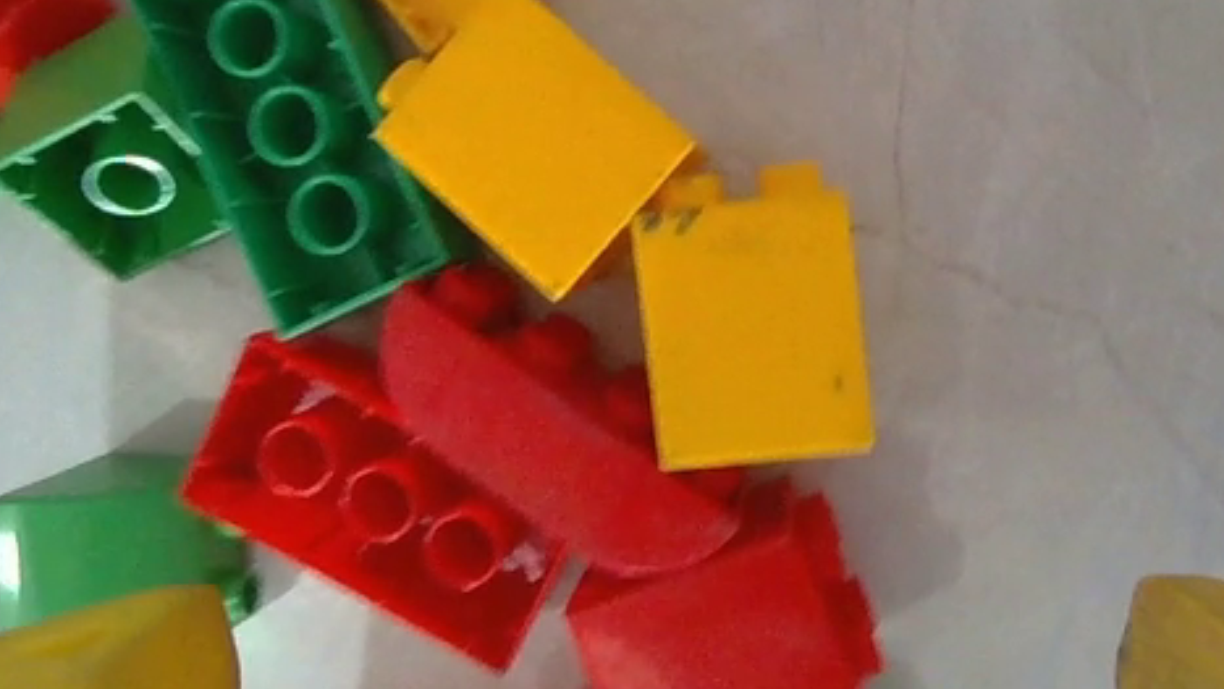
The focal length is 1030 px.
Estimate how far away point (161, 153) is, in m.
0.172
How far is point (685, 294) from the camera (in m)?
0.152
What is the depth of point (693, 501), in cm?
15.4
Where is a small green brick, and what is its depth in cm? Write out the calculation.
Pixel: (90, 150)
Opposite edges: (48, 62), (145, 268)
Span in the image = √((145 - 48)² + (268 - 62)²) = 228 px
Actual span ≈ 3.9 cm
Depth = focal length × actual span / span in the image = 1030 × 3.9 / 228 = 17.6 cm
